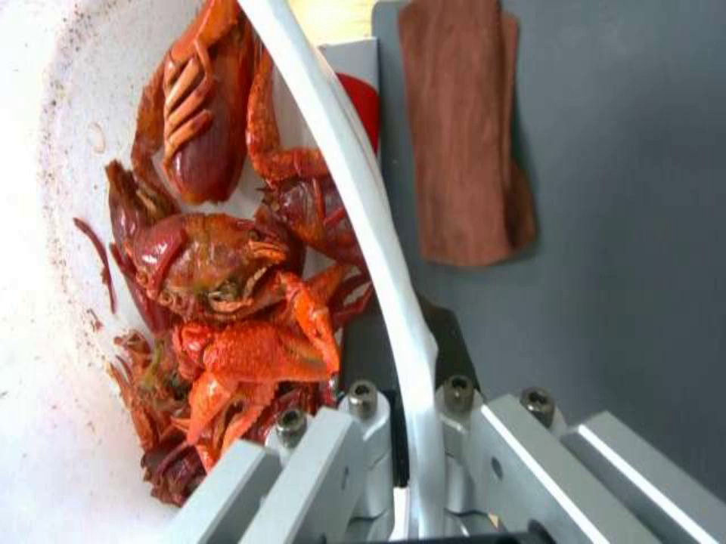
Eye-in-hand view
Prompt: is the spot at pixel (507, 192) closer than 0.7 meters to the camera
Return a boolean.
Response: true

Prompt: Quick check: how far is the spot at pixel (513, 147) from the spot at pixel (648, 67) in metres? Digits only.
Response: 0.108

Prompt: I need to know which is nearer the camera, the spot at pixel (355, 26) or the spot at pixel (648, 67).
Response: spot at pixel (648, 67)

